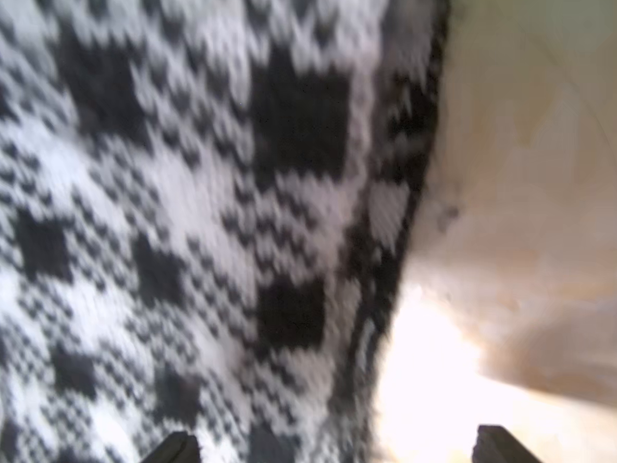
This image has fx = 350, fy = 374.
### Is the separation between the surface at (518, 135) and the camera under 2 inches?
No

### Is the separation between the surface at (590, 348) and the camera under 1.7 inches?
No

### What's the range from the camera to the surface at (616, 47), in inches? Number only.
3.1

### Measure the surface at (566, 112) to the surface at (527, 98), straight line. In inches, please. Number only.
0.4

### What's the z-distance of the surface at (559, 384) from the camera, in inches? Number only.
3.9

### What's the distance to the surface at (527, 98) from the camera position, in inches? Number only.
3.4

